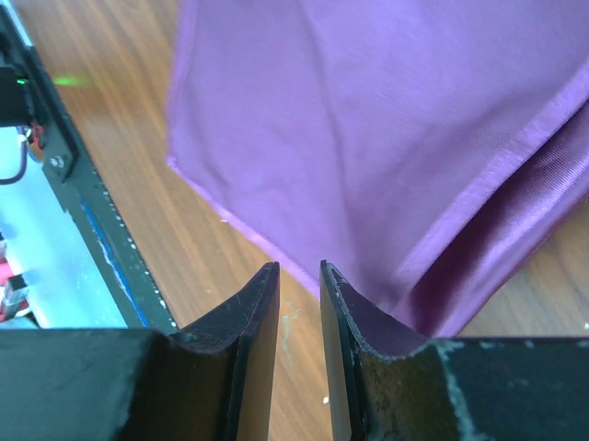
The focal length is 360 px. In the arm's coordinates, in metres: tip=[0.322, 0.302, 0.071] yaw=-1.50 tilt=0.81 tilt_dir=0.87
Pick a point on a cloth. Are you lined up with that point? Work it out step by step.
Cloth: pixel (399, 141)
Where the gripper would land if lowered vertically: (365, 229)
Error right in the image ≈ 0.014 m
Error up in the image ≈ 0.046 m
Image right, in the arm's axes = (cos(yaw), sin(yaw)) = (cos(-1.50), sin(-1.50)) = (0.071, -0.997)
Image up, in the arm's axes = (-sin(yaw), cos(yaw)) = (0.997, 0.071)
Move = error right × image right + error up × image up = 0.014 × (0.071, -0.997) + 0.046 × (0.997, 0.071) = (0.047, -0.011) m
New position = tip + move = (0.322, 0.302) + (0.047, -0.011) = (0.369, 0.291) m
Length of the move = √(0.047² + (-0.011)²) = 0.048 m
Lined up (within 0.02 m)? 0.048 ≥ 0.02, so no
